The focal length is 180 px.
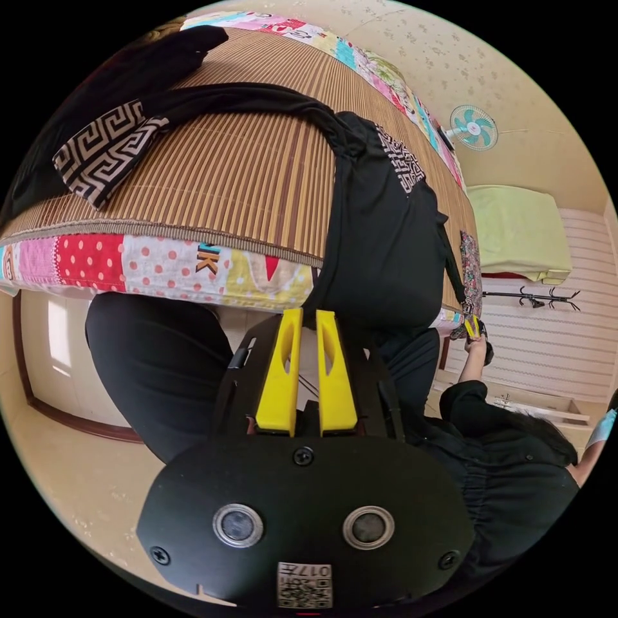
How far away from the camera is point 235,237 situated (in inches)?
7.85

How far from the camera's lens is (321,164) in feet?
0.85

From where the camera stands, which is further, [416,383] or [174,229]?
[416,383]

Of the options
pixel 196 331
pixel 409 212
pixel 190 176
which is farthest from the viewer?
pixel 409 212

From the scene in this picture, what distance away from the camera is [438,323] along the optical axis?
24.09 inches

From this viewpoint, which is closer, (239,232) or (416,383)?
(239,232)

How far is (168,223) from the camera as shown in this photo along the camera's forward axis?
15.4 cm

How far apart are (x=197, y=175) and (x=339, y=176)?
0.796 feet

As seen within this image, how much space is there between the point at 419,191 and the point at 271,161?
1.629 feet

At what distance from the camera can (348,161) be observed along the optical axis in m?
0.28

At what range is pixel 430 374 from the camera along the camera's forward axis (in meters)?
0.54

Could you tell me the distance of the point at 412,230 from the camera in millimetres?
420

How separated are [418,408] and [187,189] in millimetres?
771

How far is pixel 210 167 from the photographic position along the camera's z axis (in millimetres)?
167

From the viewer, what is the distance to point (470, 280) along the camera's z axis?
73.9 centimetres

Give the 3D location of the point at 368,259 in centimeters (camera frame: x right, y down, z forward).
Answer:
(11.0, -10.8, 33.2)

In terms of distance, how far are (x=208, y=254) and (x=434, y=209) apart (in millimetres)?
711

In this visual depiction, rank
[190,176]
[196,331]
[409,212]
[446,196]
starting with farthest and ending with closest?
[446,196] > [409,212] > [196,331] > [190,176]

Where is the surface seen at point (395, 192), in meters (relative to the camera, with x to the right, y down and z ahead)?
(0.216, -0.316, 0.375)

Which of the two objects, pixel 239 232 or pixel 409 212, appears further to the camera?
pixel 409 212

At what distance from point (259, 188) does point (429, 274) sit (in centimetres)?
51.0

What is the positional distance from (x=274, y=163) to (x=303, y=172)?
0.168ft

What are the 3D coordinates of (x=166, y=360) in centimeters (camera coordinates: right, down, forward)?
(-19.6, 6.1, 19.3)
